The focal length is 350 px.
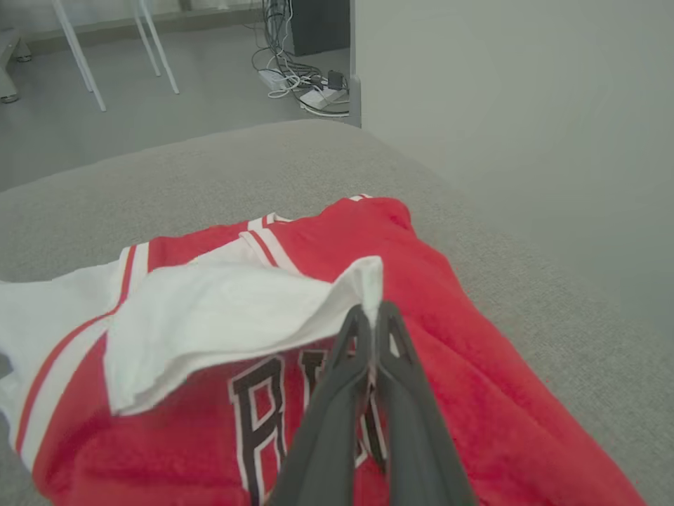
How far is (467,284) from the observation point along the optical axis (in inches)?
8.01

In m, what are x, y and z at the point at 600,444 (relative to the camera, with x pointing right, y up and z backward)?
(0.111, -0.080, -0.128)

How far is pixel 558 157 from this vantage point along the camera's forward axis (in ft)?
1.59

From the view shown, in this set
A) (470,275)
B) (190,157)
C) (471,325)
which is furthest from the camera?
(190,157)

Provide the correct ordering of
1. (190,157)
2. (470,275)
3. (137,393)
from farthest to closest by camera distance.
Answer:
(190,157) → (470,275) → (137,393)

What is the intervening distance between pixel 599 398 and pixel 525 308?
0.192 ft

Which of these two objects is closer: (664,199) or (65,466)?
(65,466)

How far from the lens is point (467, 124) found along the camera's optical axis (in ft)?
2.04

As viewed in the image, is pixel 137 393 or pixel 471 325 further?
pixel 471 325

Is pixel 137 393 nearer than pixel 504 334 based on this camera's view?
Yes

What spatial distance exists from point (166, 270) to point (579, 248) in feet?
1.84

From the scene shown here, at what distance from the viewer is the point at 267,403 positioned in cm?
13.5

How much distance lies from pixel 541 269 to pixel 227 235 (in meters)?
0.21

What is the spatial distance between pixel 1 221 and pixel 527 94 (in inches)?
24.65

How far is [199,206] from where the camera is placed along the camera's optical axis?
0.946 feet

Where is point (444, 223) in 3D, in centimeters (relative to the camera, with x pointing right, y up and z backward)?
(8.1, 2.2, -25.9)

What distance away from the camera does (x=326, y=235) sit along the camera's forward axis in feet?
0.68

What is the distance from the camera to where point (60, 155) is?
1.31 meters

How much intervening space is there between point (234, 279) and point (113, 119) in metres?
1.76

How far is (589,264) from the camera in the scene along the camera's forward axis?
0.49m

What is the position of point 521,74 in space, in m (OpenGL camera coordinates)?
(0.269, 0.261, -0.500)

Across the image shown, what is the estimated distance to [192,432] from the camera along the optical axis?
12.9 cm

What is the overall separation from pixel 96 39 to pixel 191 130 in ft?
4.80
